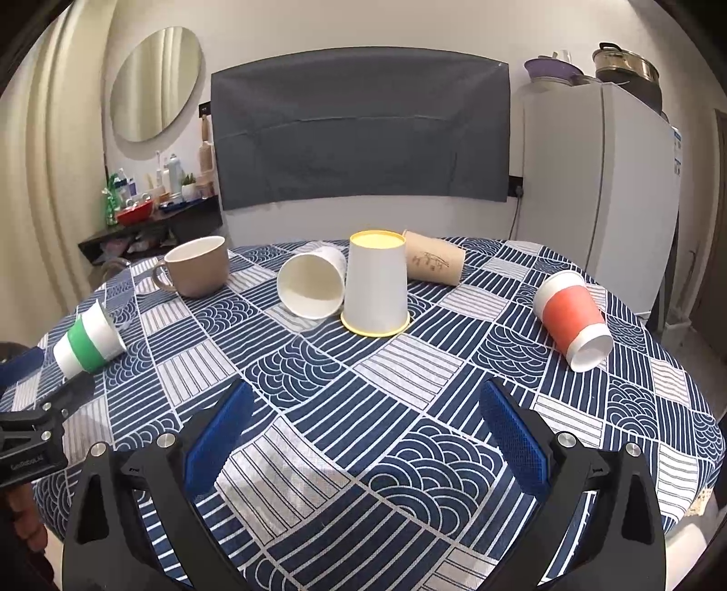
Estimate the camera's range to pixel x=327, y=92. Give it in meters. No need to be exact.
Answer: Approx. 0.80 meters.
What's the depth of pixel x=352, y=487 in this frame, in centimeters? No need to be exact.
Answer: Approx. 15 centimeters.
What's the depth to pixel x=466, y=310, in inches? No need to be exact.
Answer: Approx. 13 inches.
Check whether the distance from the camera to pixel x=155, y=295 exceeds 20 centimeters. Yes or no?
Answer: Yes.
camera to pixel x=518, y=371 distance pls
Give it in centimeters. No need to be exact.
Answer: Approx. 23 centimeters.
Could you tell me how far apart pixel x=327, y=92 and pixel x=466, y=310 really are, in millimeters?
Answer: Approx. 942 millimeters.
